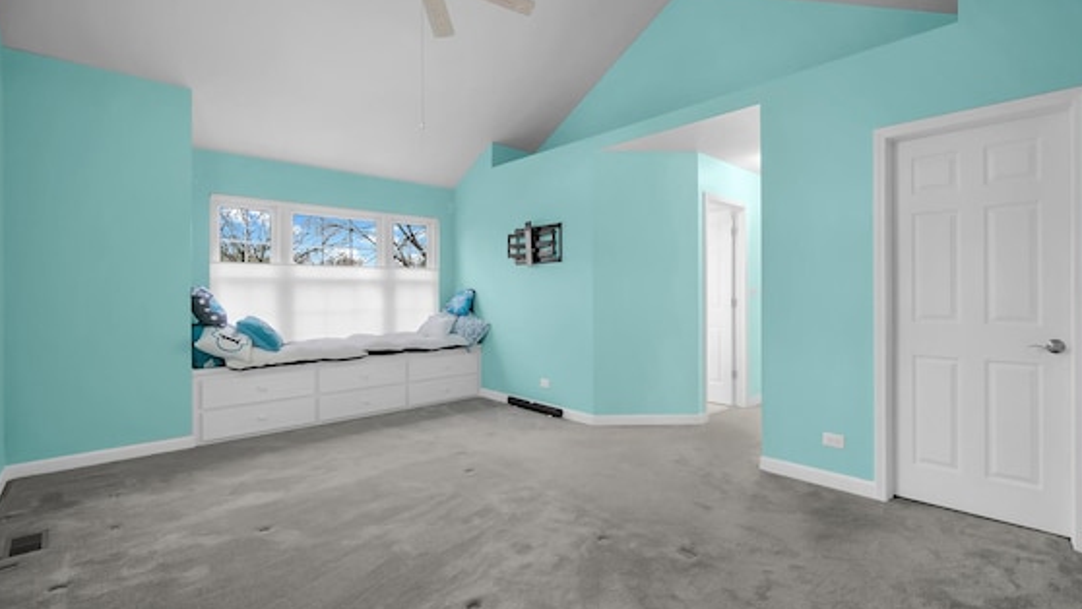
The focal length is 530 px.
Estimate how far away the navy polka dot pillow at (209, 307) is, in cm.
425.8
